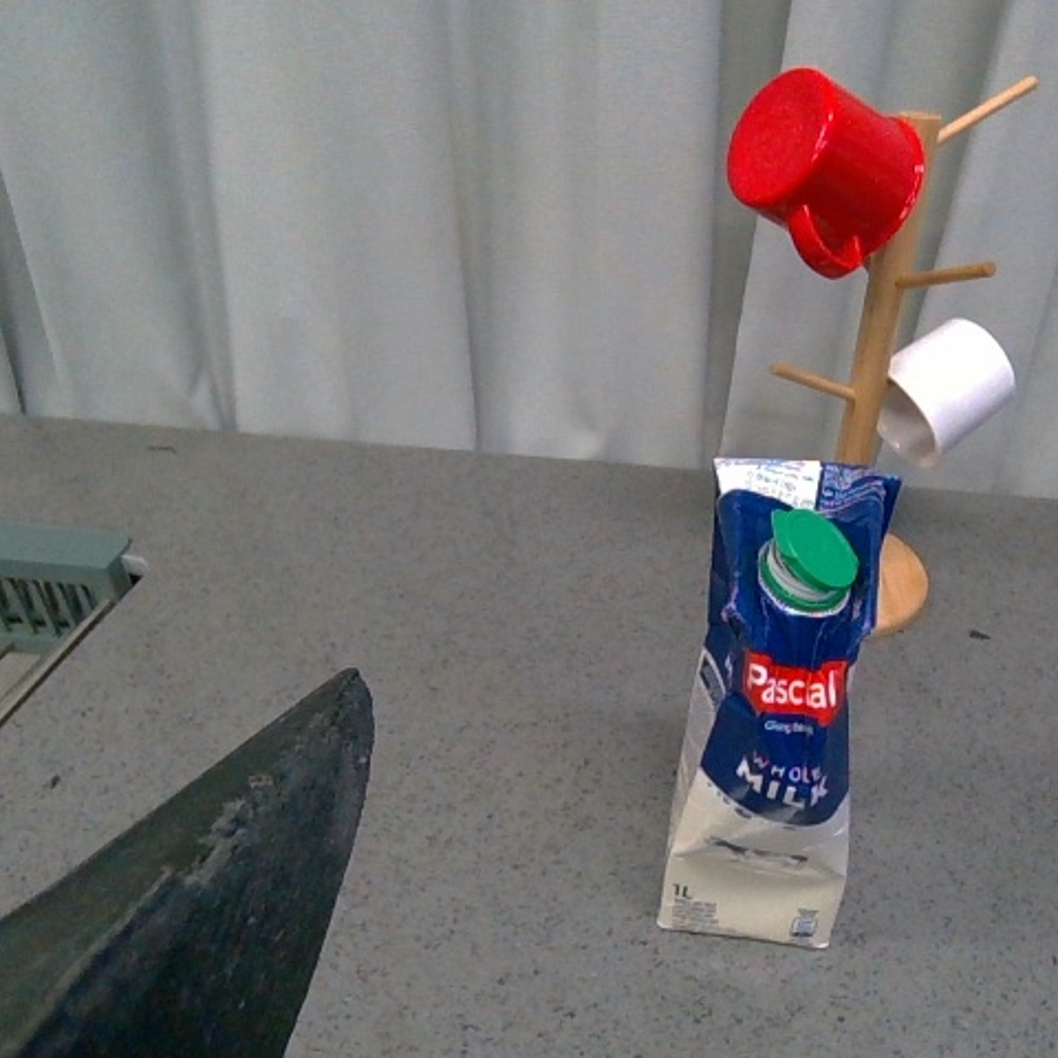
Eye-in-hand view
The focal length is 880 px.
Input: At what distance from the camera does the cup at (821, 164) appear (inches)? Roughly is fine.
Output: About 15 in
Input: Let me know whether the cup at (821, 164) exceeds 2 in in width.
Output: Yes
